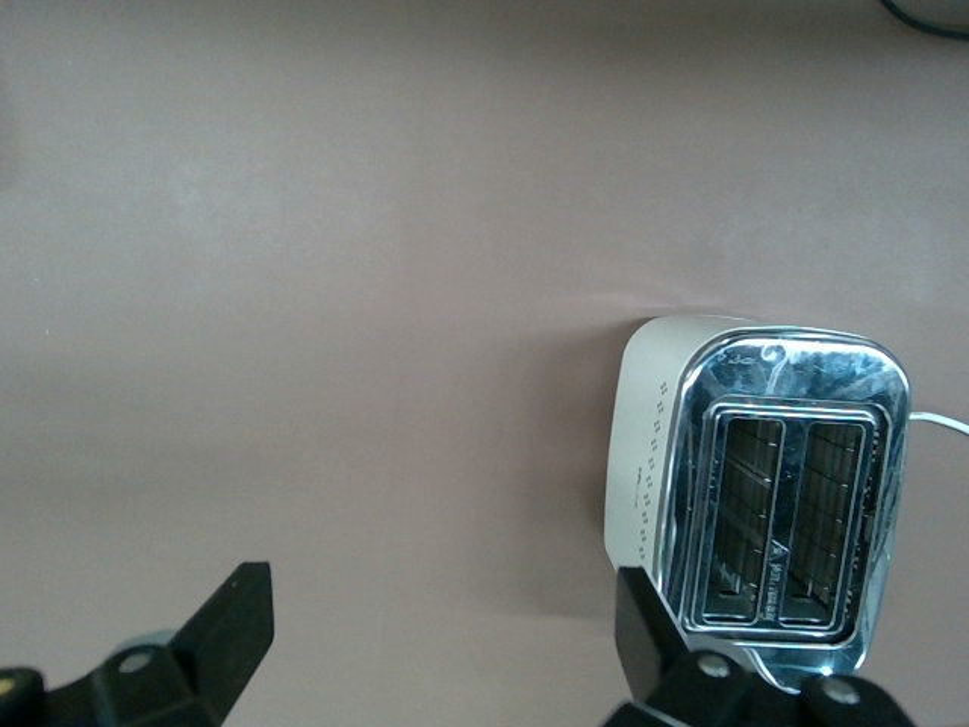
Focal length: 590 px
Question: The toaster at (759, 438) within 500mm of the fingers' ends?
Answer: Yes

